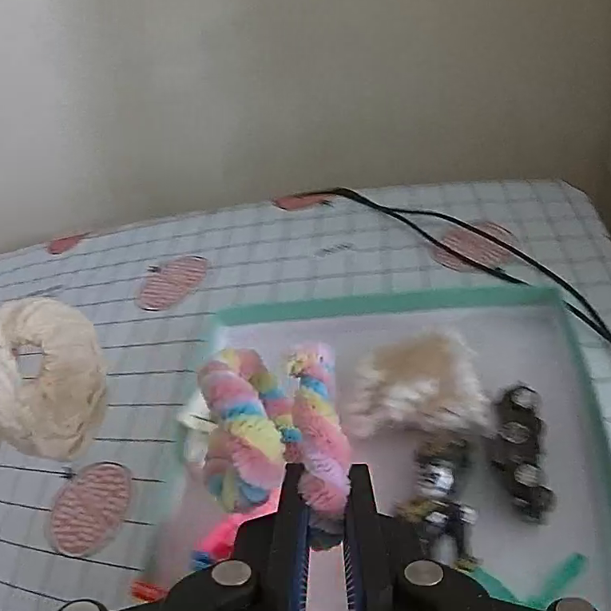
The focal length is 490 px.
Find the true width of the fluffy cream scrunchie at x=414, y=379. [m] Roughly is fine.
0.07 m
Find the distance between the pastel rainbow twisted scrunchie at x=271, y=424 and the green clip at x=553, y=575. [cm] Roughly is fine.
18 cm
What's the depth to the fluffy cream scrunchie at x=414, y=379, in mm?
250 mm
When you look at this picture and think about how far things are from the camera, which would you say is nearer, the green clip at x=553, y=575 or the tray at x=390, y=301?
the green clip
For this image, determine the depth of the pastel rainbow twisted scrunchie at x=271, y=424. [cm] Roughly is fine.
10 cm
